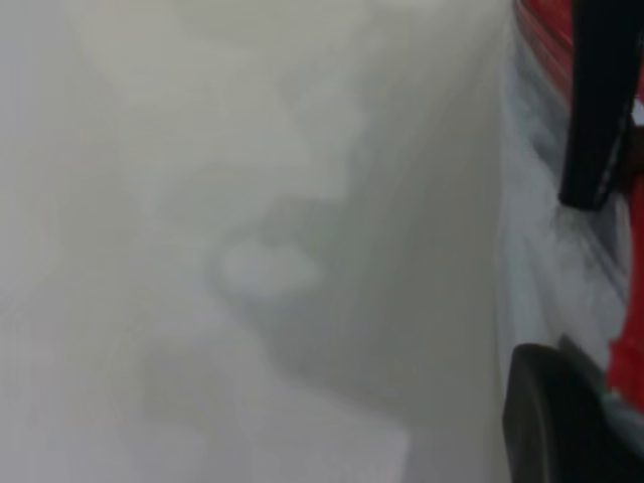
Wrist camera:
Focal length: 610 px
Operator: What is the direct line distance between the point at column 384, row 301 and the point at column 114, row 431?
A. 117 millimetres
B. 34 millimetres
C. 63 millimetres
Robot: A. 117 millimetres
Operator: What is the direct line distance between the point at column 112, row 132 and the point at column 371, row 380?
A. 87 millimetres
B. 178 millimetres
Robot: B. 178 millimetres
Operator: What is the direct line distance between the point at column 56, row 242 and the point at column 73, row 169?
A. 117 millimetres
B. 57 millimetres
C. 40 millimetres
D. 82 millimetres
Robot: C. 40 millimetres
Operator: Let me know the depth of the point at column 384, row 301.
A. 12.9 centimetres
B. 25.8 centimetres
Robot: B. 25.8 centimetres
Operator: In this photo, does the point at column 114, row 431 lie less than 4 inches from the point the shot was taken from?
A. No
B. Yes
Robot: A. No
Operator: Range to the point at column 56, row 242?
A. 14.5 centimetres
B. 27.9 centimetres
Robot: B. 27.9 centimetres
